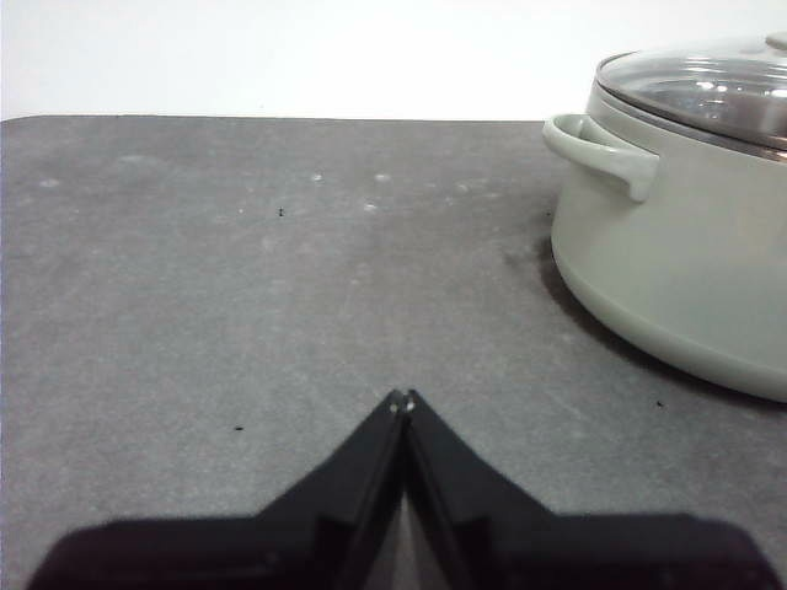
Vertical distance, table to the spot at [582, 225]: 7 cm
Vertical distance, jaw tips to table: 11 cm
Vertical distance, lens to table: 21 cm
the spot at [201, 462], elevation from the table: 0 cm
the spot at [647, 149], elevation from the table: 12 cm
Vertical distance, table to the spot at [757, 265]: 9 cm
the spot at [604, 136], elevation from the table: 12 cm
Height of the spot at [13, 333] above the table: 0 cm
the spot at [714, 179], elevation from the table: 12 cm
